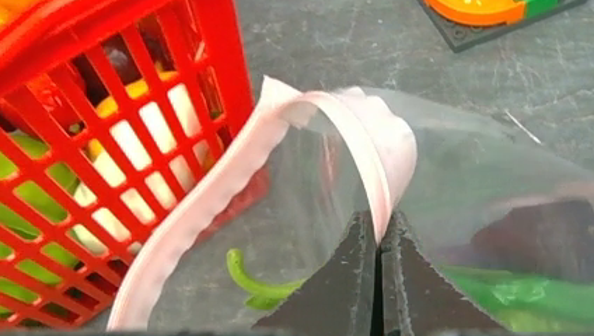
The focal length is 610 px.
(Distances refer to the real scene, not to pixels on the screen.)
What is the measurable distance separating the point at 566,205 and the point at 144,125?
0.887 ft

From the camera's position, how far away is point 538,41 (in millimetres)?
472

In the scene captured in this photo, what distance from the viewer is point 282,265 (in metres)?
0.409

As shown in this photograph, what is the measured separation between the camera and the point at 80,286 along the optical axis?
367mm

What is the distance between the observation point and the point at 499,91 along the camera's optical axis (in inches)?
17.85

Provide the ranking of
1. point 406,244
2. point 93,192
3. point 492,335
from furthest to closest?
point 93,192 → point 406,244 → point 492,335

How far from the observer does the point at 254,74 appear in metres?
0.507

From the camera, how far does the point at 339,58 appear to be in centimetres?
49.9

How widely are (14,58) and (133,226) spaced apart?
6.24 inches

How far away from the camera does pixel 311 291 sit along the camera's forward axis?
0.094 metres

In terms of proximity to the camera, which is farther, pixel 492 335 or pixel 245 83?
pixel 245 83

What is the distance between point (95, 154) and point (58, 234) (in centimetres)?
4.3

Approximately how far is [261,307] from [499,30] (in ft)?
0.941

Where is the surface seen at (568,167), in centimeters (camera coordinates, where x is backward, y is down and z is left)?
(-40.7, 0.0, -19.3)

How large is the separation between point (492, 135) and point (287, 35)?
0.648 feet

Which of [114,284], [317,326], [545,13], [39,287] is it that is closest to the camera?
[317,326]

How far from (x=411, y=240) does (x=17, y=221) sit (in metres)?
0.248

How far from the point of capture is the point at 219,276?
0.413 m

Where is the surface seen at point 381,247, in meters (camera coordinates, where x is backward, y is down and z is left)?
(-0.118, 0.015, -0.017)

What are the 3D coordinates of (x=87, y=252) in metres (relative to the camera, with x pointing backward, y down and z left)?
(-0.348, 0.046, 0.111)

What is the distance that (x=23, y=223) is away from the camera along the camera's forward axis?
0.316 m

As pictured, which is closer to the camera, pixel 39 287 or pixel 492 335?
pixel 492 335

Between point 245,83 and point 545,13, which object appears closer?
point 245,83
